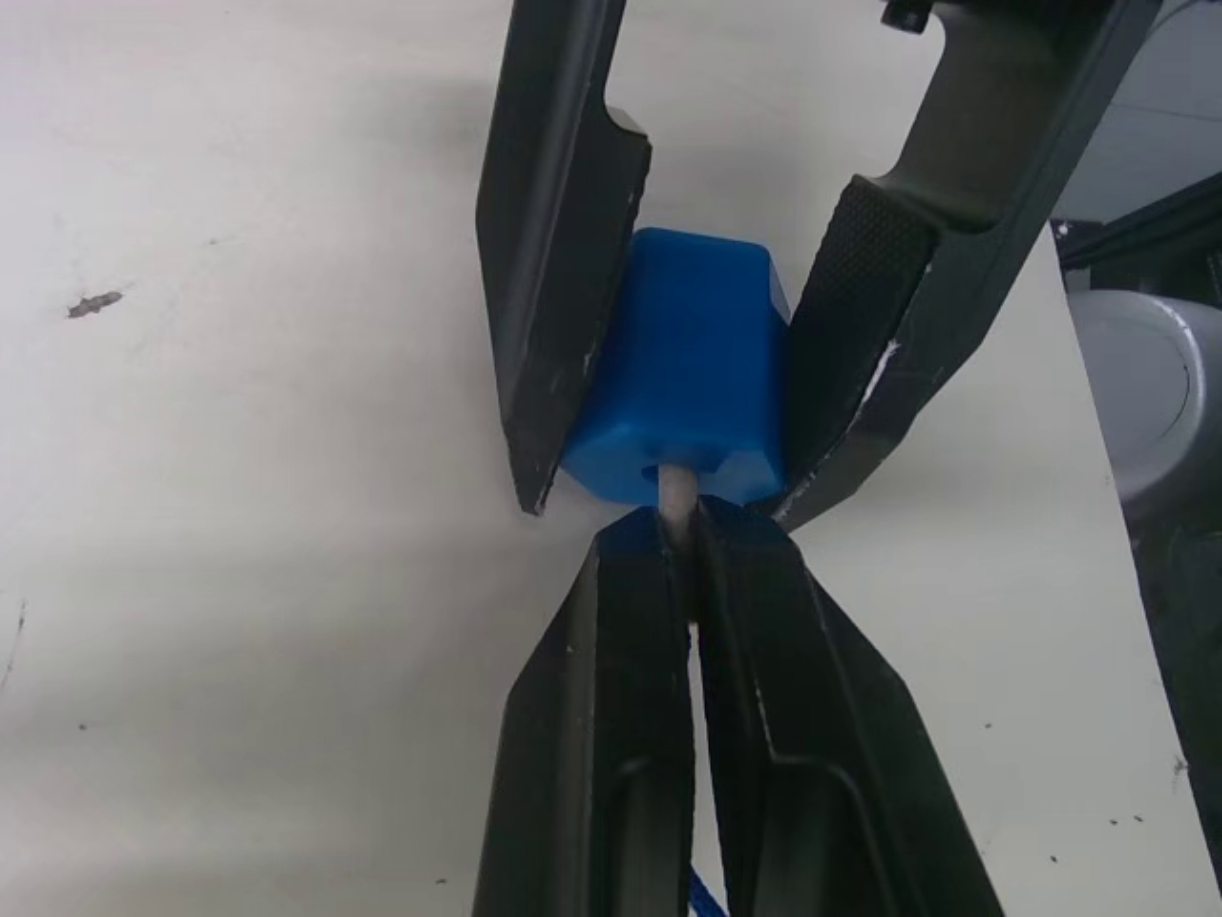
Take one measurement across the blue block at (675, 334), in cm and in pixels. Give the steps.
True span: about 2.9 cm
Edge pixels: (673, 462), (678, 231)
Span in the image = sqrt((678 - 673)^2 + (462 - 231)^2) = 231 px
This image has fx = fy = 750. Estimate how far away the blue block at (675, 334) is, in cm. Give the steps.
Distance from the camera = focal length * true span / span in the image = 750 * 2.9 / 231 = 9.4 cm
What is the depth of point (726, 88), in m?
0.137
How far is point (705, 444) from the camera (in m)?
0.086
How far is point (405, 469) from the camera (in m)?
0.104
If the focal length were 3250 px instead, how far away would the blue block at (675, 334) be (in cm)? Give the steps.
Distance from the camera = focal length * true span / span in the image = 3250 * 2.9 / 231 = 40.8 cm
